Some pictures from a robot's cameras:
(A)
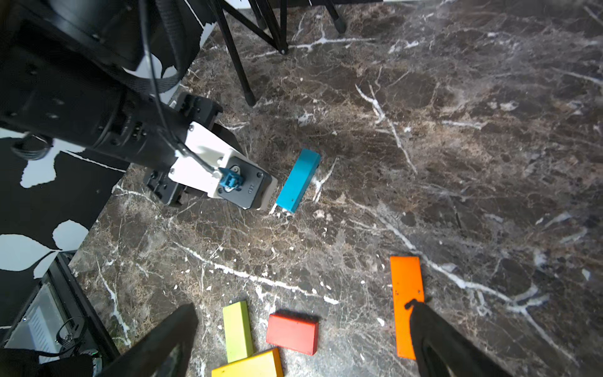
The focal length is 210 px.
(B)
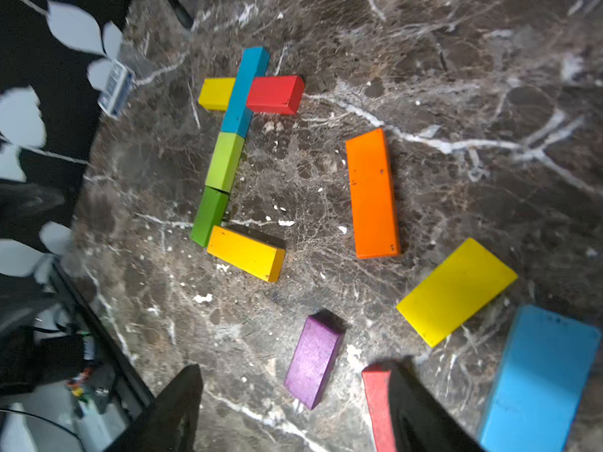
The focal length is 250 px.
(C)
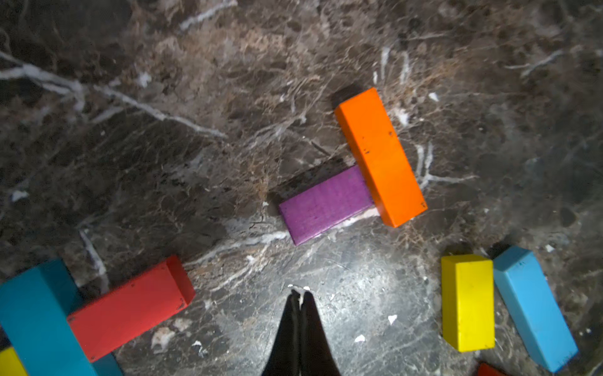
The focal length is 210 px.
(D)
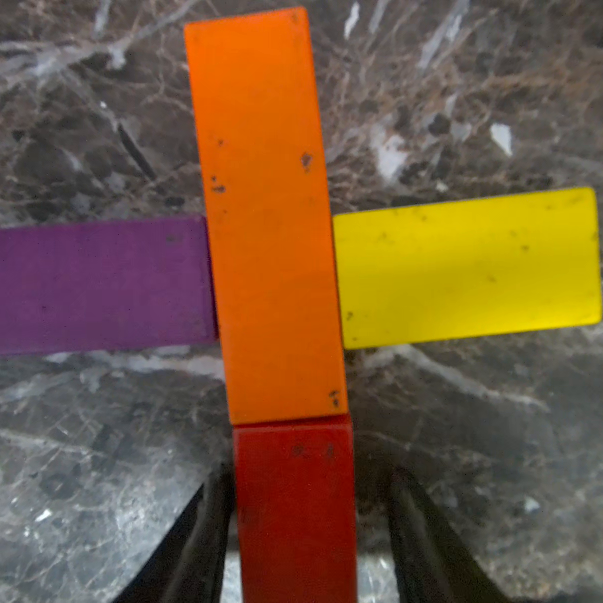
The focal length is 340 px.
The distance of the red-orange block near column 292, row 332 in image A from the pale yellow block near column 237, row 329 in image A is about 7.6 centimeters.
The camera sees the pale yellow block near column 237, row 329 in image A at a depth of 27.2 centimeters.
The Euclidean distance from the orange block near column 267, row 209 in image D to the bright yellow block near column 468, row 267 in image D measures 4.8 centimeters.
